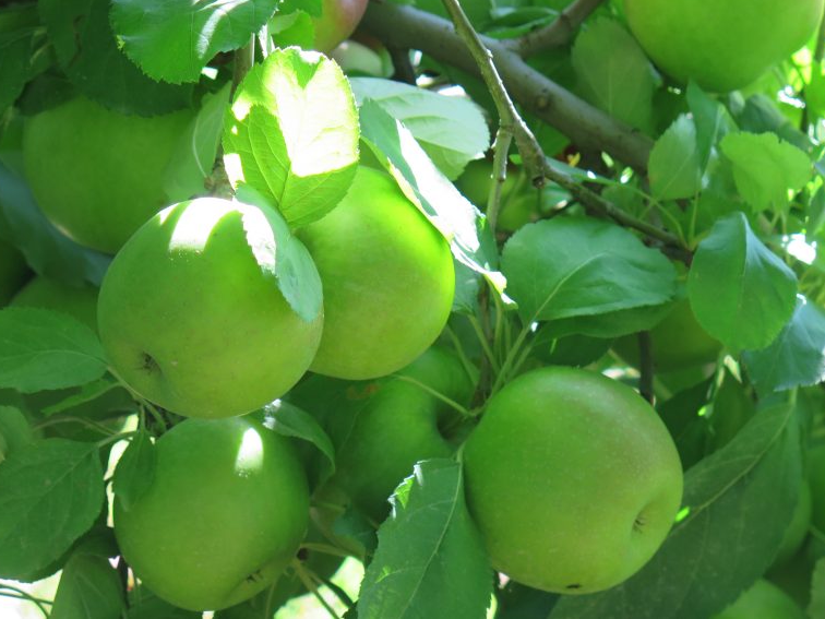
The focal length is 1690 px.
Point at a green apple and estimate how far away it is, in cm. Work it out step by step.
Location: (571, 480)
Edges: (540, 371), (602, 590)
Apparent size = sqrt((602 - 540)^2 + (590 - 371)^2) = 228 px
Physical size ≈ 7.1 cm
Depth = focal length * physical size / apparent size = 1690 * 7.1 / 228 = 52.6 cm
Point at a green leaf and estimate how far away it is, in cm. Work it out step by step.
Location: (713, 528)
Edges: (633, 618), (798, 435)
Apparent size = sqrt((798 - 633)^2 + (618 - 435)^2) = 246 px
Physical size ≈ 8.9 cm
Depth = focal length * physical size / apparent size = 1690 * 8.9 / 246 = 61.1 cm
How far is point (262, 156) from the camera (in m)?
0.458
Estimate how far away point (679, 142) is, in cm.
60.0
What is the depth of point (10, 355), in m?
0.523
